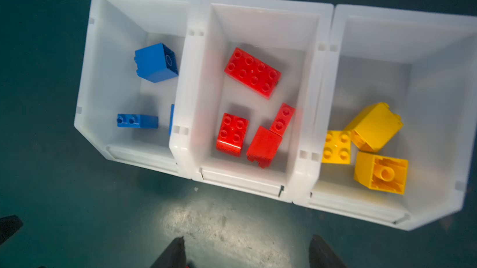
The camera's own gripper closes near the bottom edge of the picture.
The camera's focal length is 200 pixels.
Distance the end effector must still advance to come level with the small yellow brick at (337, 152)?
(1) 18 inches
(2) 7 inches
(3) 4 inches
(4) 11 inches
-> (3)
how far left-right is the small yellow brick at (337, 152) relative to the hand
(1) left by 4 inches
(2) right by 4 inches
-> (2)
